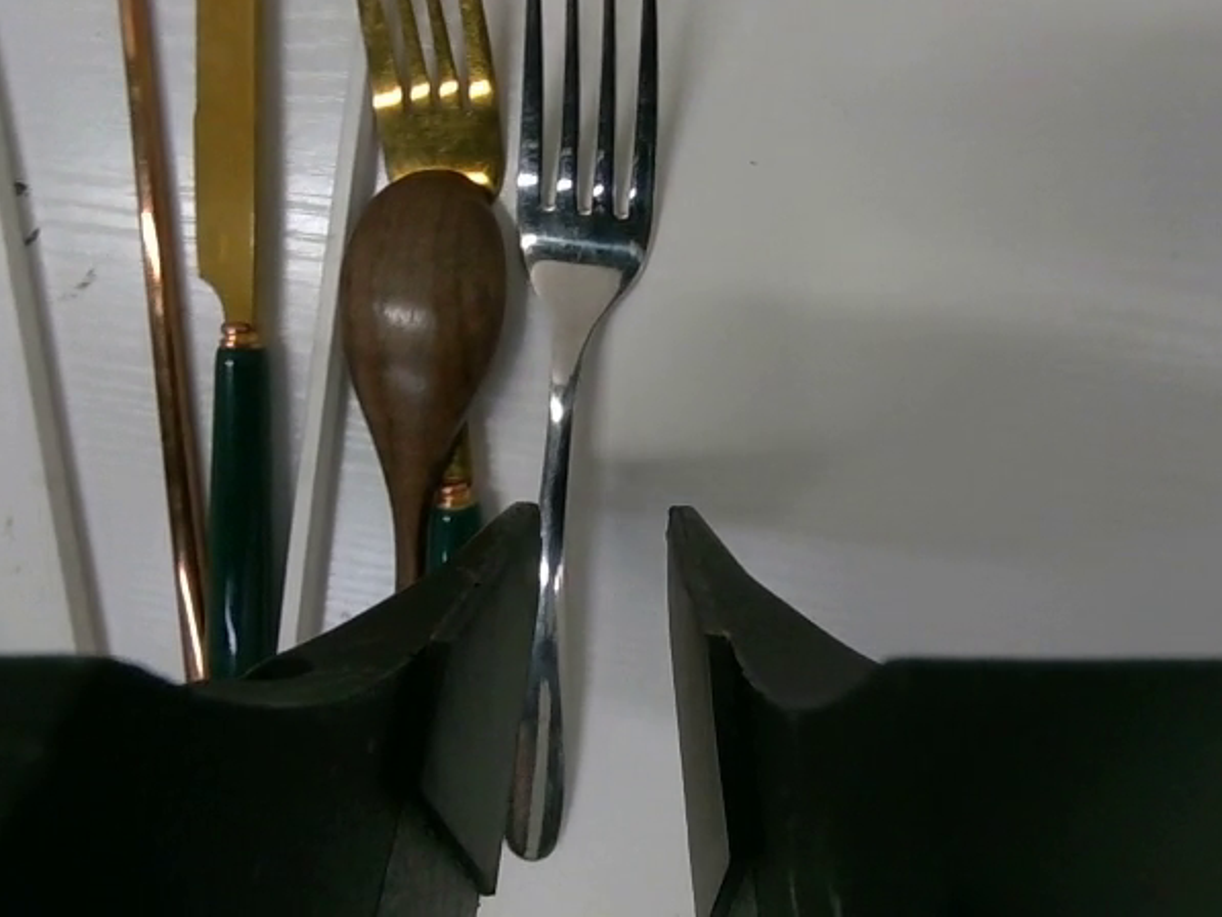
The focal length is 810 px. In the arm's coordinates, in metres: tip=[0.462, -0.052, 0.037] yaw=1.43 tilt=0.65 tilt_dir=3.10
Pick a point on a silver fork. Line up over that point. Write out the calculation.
Silver fork: pixel (584, 240)
Where the gripper would land: (611, 492)
Error right in the picture ≈ -0.004 m
Error up in the picture ≈ 0.051 m
Picture right, in the arm's axes = (cos(yaw), sin(yaw)) = (cos(1.43), sin(1.43)) = (0.140, 0.990)
Picture up, in the arm's axes = (-sin(yaw), cos(yaw)) = (-0.990, 0.140)
Move = error right × picture right + error up × picture up = -0.004 × (0.140, 0.990) + 0.051 × (-0.990, 0.140) = (-0.051, 0.003) m
Target = tip + move = (0.462, -0.052) + (-0.051, 0.003) = (0.411, -0.049) m
Length of the move = √((-0.051)² + 0.003²) = 0.051 m
Lined up before the move (within 0.02 m)? 0.051 ≥ 0.02, so no
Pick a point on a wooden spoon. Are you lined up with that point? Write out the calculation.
Wooden spoon: pixel (424, 252)
Where the gripper would land: (611, 492)
Error right in the picture ≈ -0.032 m
Error up in the picture ≈ 0.049 m
Picture right, in the arm's axes = (cos(yaw), sin(yaw)) = (cos(1.43), sin(1.43)) = (0.140, 0.990)
Picture up, in the arm's axes = (-sin(yaw), cos(yaw)) = (-0.990, 0.140)
Move = error right × picture right + error up × picture up = -0.032 × (0.140, 0.990) + 0.049 × (-0.990, 0.140) = (-0.053, -0.025) m
Target = tip + move = (0.462, -0.052) + (-0.053, -0.025) = (0.409, -0.077) m
Length of the move = √((-0.053)² + (-0.025)²) = 0.059 m
Lined up (within 0.02 m)? 0.059 ≥ 0.02, so no
